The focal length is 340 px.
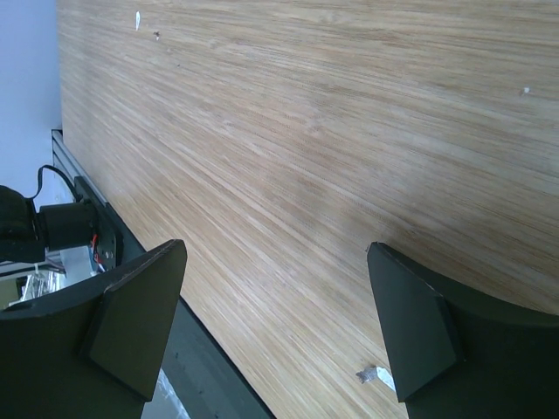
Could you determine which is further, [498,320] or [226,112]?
[226,112]

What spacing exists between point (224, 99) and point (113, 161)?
248mm

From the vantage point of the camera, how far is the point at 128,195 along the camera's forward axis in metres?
0.386

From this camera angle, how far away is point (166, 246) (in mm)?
133

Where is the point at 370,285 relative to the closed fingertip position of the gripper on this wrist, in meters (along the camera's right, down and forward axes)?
(0.044, 0.017, 0.008)

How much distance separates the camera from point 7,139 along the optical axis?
0.632 metres

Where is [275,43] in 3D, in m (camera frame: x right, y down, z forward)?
(-0.003, -0.089, 0.183)

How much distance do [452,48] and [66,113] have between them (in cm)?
62.2

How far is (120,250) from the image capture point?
42.3 cm

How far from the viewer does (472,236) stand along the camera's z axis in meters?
0.122

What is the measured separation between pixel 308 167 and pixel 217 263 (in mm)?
119

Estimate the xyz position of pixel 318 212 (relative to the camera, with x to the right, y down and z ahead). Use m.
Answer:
(0.019, 0.002, 0.175)

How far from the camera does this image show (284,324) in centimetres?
20.7

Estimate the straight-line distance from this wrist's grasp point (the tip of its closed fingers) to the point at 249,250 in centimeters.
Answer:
7.7

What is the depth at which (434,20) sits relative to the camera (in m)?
0.122

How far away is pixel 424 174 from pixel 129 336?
116mm

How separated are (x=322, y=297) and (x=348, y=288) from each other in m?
0.019

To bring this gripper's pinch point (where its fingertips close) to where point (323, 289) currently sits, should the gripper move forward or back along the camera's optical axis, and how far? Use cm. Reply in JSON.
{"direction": "forward", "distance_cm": 3.0}

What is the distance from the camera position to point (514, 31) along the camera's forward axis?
0.344 ft

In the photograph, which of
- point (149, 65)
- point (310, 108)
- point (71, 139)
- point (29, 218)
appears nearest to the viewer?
point (310, 108)

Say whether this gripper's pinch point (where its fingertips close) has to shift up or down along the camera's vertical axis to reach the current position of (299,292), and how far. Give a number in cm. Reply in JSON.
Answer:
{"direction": "down", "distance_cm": 2.9}

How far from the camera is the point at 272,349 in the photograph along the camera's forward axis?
8.61 inches

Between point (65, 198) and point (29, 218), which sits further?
point (65, 198)

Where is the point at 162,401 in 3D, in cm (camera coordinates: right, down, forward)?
(-13.1, 21.5, 37.7)

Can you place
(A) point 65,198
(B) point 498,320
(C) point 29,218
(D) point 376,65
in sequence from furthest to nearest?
1. (A) point 65,198
2. (C) point 29,218
3. (D) point 376,65
4. (B) point 498,320

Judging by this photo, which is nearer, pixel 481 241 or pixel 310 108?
pixel 481 241

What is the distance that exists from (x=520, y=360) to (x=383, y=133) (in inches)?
4.05
